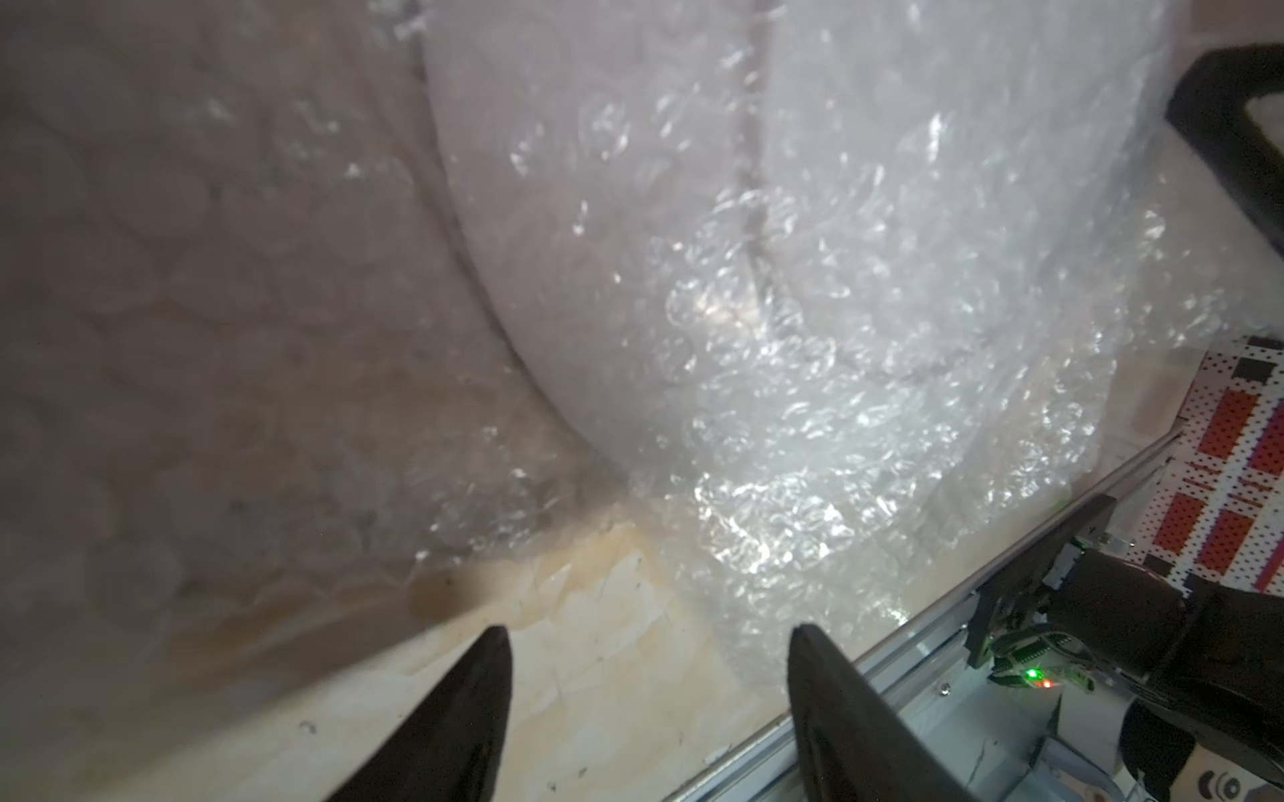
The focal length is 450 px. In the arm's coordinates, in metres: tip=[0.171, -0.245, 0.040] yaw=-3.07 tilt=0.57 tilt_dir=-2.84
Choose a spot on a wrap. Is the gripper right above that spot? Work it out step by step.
Wrap: at (832, 348)
Where the gripper would land: (583, 559)
Gap right in the image ≈ 0.053 m
Gap up in the image ≈ 0.054 m
Image right, in the arm's axes = (cos(yaw), sin(yaw)) = (cos(-3.07), sin(-3.07)) = (-0.997, -0.072)
Image up, in the arm's axes = (-sin(yaw), cos(yaw)) = (0.072, -0.997)
Move = gap right * image right + gap up * image up = 0.053 * (-0.997, -0.072) + 0.054 * (0.072, -0.997) = (-0.049, -0.058) m
Goal = tip + move = (0.171, -0.245) + (-0.049, -0.058) = (0.122, -0.303) m
Length of the move = sqrt((-0.049)^2 + (-0.058)^2) = 0.076 m
Lined up (within 0.02 m)? 0.076 >= 0.02, so no
